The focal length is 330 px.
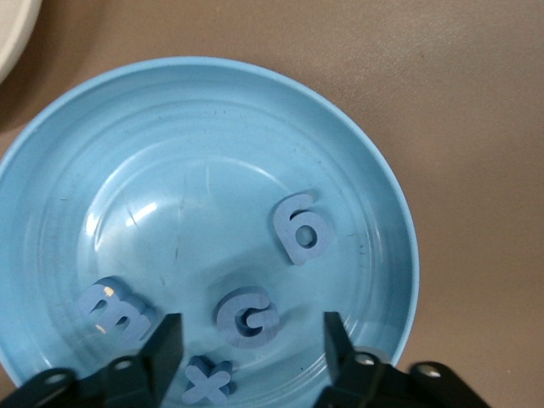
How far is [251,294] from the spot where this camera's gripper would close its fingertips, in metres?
0.015

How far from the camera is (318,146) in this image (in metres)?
0.154

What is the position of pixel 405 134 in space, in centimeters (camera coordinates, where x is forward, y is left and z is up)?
(16.3, -6.6, 3.5)

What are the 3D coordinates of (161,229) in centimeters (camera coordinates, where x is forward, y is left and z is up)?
(16.4, 5.6, -1.2)

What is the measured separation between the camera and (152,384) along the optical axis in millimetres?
116

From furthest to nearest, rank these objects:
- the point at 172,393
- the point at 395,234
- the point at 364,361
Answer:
the point at 172,393
the point at 395,234
the point at 364,361

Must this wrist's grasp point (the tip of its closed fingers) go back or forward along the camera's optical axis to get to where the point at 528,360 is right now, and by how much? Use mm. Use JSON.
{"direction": "forward", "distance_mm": 23}

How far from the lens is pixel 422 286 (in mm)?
177

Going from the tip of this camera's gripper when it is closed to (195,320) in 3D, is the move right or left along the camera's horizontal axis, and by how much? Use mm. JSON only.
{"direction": "left", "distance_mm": 30}

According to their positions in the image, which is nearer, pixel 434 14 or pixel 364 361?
pixel 364 361

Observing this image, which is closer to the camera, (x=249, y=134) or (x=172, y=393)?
(x=249, y=134)

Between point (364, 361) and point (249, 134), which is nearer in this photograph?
point (364, 361)

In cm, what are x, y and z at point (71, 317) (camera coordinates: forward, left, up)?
(16.9, 10.5, -5.8)

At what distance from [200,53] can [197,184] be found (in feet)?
0.205

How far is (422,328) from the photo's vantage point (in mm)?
181

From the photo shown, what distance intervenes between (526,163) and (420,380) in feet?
0.435

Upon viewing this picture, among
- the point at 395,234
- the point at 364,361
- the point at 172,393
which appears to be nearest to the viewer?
the point at 364,361

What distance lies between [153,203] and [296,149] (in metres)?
0.075

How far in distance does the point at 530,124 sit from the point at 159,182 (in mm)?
187

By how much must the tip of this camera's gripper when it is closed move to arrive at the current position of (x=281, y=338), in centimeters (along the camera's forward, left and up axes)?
(1.2, -1.5, -1.2)

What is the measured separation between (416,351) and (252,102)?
161mm

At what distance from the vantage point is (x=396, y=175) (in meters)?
0.166

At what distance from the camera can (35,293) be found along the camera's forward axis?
16.1 centimetres

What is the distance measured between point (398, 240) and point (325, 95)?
3.02 inches

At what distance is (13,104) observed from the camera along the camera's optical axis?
157mm

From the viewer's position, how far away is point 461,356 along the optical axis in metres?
0.185

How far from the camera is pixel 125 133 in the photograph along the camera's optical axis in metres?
0.152
